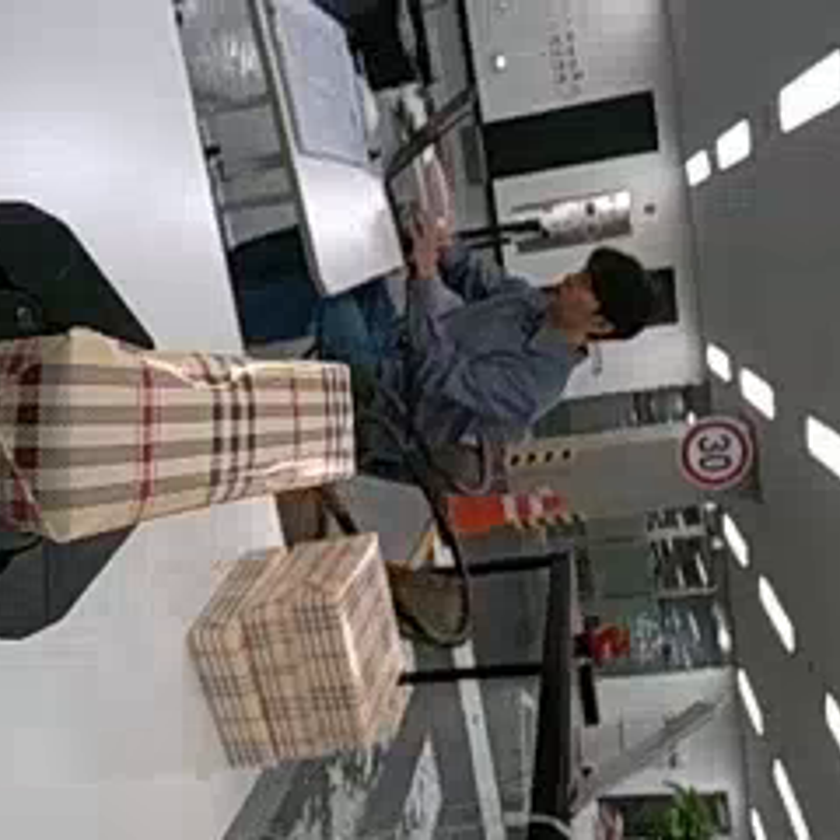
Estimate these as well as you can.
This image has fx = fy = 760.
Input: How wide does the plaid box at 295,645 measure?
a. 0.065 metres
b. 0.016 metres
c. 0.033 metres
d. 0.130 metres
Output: d. 0.130 metres
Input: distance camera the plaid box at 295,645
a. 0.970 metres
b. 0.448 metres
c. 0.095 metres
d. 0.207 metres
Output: b. 0.448 metres
